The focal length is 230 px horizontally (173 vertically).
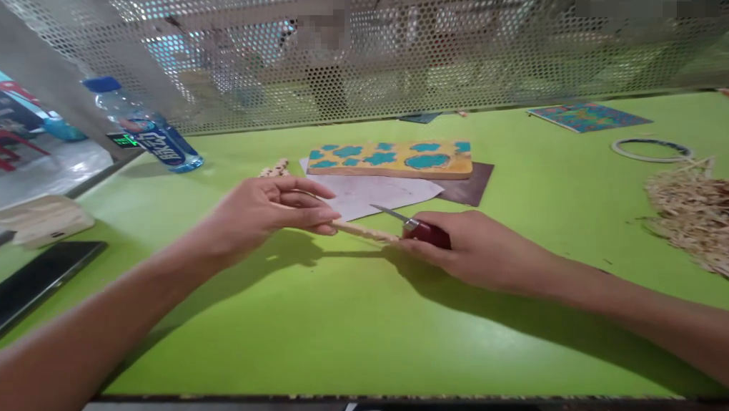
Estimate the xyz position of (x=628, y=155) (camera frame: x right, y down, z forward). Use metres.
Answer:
(0.436, -0.111, 0.394)

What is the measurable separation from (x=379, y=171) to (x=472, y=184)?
14.5 centimetres

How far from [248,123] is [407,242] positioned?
2.035 feet

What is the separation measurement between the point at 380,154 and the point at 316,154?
123mm

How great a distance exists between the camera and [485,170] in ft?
1.235

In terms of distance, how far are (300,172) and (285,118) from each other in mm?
319

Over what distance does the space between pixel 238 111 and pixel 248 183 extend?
55.0 cm

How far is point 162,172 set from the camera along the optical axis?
0.466m

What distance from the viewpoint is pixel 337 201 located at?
1.091ft

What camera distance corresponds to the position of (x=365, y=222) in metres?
0.305

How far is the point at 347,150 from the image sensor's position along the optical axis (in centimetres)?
42.4

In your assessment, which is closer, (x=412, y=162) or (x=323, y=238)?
(x=323, y=238)

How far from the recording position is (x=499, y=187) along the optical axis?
1.120 feet

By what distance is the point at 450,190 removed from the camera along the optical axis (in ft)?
1.113

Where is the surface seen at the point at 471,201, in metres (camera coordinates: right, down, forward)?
(0.146, -0.008, 0.321)

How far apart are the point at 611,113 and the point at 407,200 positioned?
581 mm

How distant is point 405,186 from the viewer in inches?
13.82

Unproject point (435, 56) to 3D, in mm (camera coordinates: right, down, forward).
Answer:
(179, -497, 551)

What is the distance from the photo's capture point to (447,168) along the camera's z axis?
0.363 metres
